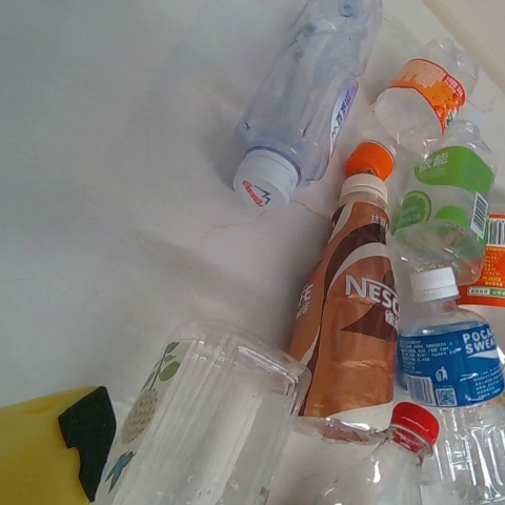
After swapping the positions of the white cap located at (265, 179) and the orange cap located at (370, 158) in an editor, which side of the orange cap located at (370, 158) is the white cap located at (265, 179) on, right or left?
Right
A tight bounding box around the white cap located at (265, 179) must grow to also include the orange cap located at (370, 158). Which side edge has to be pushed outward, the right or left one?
Right
